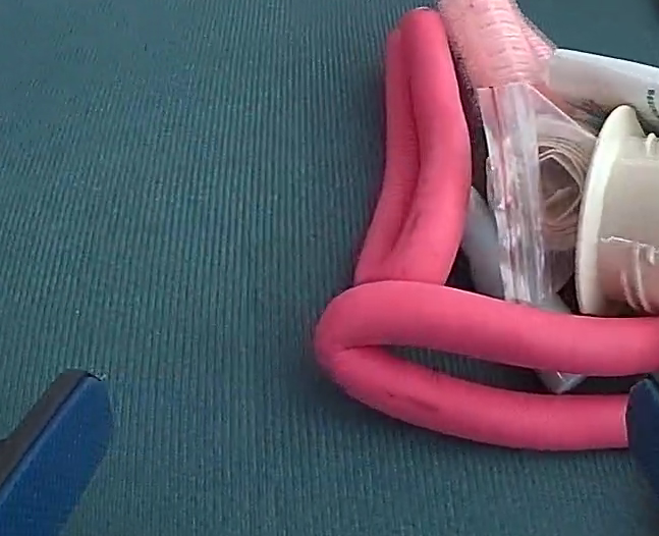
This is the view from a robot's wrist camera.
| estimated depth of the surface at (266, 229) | 19.5 cm. |
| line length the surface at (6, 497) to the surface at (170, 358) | 9.1 cm. |
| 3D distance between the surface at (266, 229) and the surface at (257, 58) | 8.2 cm. |
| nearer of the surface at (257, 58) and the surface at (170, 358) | The surface at (170, 358). |
